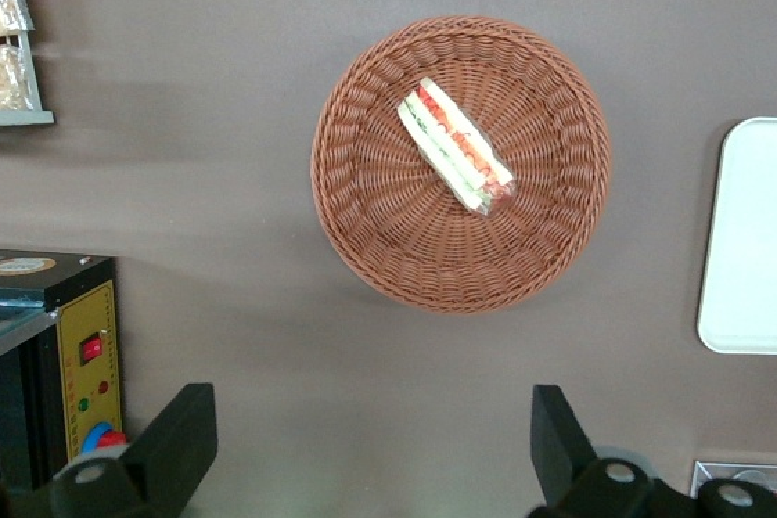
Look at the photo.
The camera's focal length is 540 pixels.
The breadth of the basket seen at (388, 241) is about 29 centimetres.
